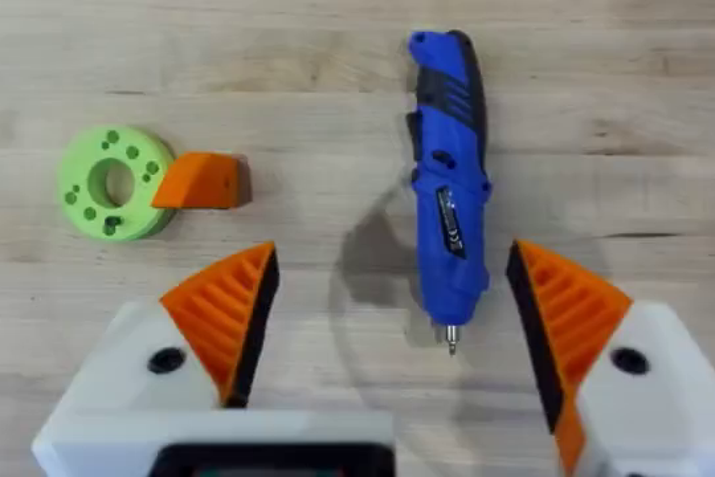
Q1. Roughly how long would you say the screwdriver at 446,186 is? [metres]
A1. 0.199 metres

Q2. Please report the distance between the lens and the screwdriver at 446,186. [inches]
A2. 12.7 inches

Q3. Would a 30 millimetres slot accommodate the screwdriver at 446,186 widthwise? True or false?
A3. false

